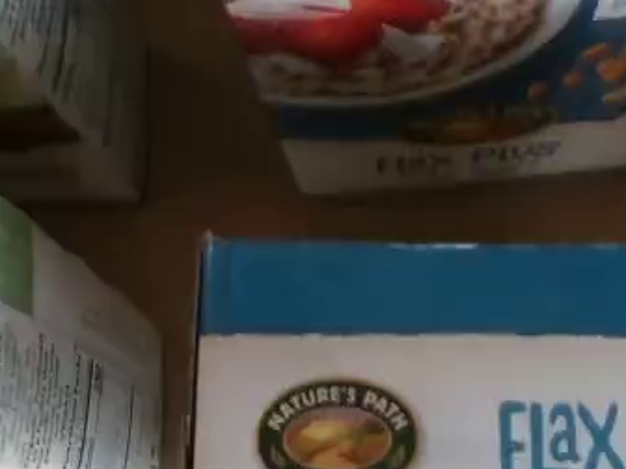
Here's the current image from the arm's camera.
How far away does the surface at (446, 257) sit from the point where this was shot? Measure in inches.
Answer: About 8.3 in
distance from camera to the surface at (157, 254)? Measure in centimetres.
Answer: About 42.2 cm
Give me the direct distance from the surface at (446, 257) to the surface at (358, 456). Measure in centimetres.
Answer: About 4.1 cm
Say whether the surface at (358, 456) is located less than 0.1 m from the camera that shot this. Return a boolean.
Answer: False
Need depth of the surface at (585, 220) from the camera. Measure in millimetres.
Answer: About 414 mm
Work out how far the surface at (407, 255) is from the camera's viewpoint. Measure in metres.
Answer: About 0.211 m
